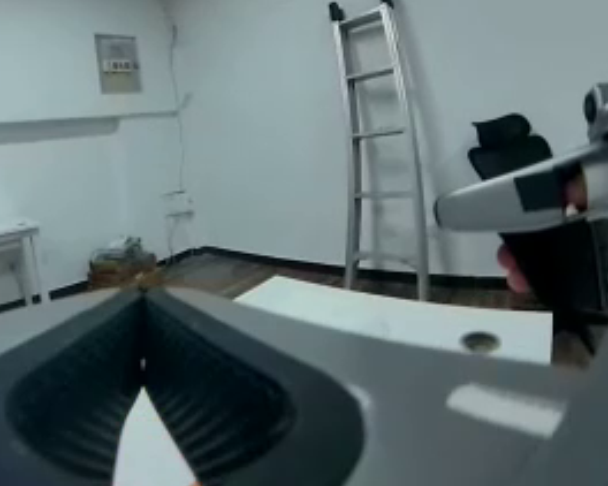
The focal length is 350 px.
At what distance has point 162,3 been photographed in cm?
242.9

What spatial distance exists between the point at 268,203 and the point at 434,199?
1137 millimetres

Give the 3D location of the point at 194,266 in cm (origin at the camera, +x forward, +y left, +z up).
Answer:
(289.8, 87.6, -21.9)

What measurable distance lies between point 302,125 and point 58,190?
70.04 inches

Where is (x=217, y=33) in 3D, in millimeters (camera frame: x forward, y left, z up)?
(2354, 564, 1614)

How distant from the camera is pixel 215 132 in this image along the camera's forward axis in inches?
105.89

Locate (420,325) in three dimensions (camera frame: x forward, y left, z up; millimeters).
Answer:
(654, -198, -141)

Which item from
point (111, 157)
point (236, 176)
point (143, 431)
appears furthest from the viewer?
point (236, 176)

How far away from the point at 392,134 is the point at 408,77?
1.184ft

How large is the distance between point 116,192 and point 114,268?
650 millimetres

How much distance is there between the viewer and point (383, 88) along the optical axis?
2.05 metres

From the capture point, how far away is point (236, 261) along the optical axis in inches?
117.71

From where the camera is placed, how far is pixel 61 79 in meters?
1.78

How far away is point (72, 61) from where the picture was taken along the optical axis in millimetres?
1824

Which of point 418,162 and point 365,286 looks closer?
point 418,162

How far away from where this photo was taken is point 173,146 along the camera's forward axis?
2.80m

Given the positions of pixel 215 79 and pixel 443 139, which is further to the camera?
pixel 215 79

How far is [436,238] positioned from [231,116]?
5.373 feet

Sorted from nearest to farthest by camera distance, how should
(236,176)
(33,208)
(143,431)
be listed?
(143,431) → (33,208) → (236,176)

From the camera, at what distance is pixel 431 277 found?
2.31 metres

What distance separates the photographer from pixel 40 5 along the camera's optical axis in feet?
4.91

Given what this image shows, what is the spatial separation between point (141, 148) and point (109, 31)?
1022 millimetres
